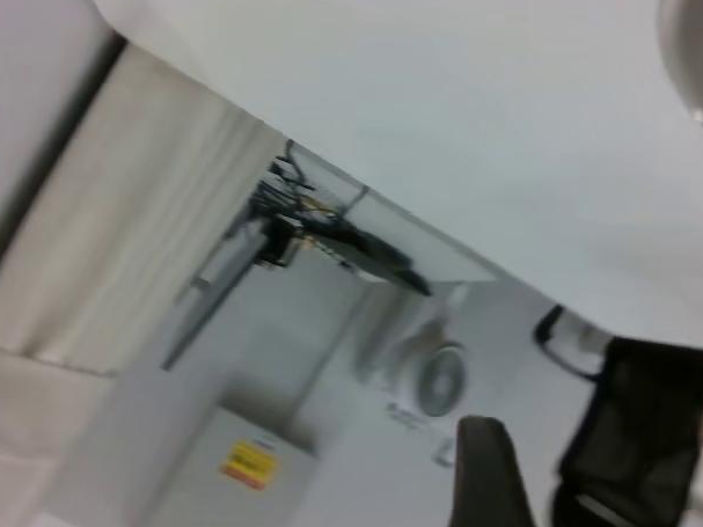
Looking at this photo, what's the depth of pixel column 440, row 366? around 229.4 centimeters
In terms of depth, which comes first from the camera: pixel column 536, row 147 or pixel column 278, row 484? pixel column 536, row 147
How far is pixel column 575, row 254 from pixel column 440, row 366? around 181.8 centimeters
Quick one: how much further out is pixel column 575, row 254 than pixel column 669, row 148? around 21.3 centimeters
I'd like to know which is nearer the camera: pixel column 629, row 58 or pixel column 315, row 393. pixel column 629, row 58
